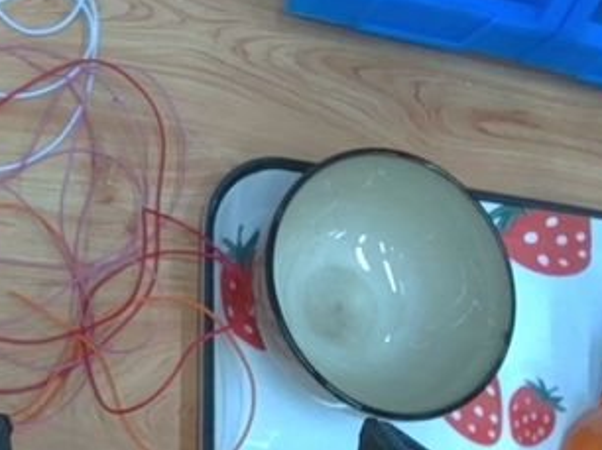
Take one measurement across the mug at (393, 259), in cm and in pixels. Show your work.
True size ≈ 12.4 cm
Endpoints: (350, 406), (423, 159)
Size in the image = √((423 − 350)² + (406 − 159)²) = 258 px
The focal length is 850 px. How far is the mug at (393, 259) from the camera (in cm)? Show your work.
Distance = focal length × true size / size in the image = 850 × 12.4 / 258 = 40.9 cm
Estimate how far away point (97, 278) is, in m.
0.417
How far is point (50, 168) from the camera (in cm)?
42.1
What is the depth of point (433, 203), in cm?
41.8
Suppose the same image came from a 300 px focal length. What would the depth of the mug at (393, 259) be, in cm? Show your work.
Distance = focal length × true size / size in the image = 300 × 12.4 / 258 = 14.4 cm
